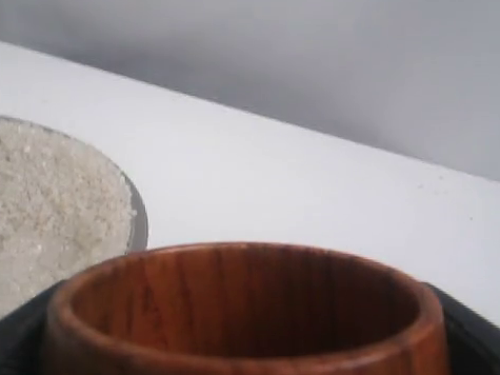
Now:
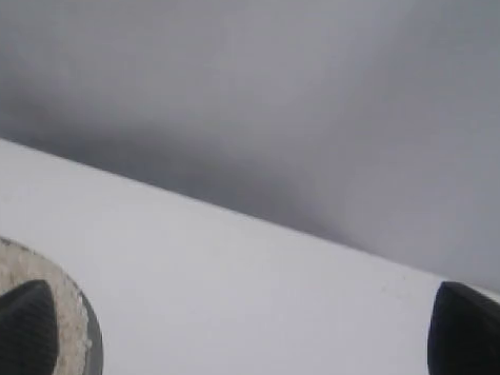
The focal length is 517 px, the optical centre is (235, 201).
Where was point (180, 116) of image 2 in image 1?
[207, 19]
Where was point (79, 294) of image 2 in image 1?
[121, 174]
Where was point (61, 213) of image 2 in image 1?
[95, 114]
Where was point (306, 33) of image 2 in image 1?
out of view
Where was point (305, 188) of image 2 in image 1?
[336, 89]
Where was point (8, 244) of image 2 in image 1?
[50, 132]
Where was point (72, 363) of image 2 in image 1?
[118, 229]
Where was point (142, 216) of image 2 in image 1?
[173, 118]
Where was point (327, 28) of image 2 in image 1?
out of view
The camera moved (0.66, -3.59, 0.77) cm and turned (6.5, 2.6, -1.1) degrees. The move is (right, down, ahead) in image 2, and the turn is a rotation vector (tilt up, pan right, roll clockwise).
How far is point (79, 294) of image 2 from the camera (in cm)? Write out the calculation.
In image 1: (121, 174)
Lens distortion: small
With the camera's turn undone = (121, 174) rotated by (-6.5, -2.6, 1.1) degrees = (96, 230)
Disparity in y = 230 - 294 = -64 px
Pixels from centre = 230 - 201 = 29 px
Depth = (focal length × move down - pixels from centre × move ahead) / disparity = (517 × (-3.59) - 29 × 0.77) / (-64) = (-1856.03 - 22.33) / (-64) = -1878.36 / (-64) = 29.3 cm
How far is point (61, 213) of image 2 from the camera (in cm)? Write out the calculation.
In image 1: (95, 114)
Lens distortion: small
With the camera's turn undone = (95, 114) rotated by (-6.5, -2.6, 1.1) degrees = (73, 170)
Disparity in y = 170 - 213 = -43 px
Pixels from centre = 170 - 201 = -31 px
Depth = (focal length × move down - pixels from centre × move ahead) / disparity = (517 × (-3.59) - (-31) × 0.77) / (-43) = (-1856.03 - (-23.87)) / (-43) = -1832.16 / (-43) = 42.6 cm
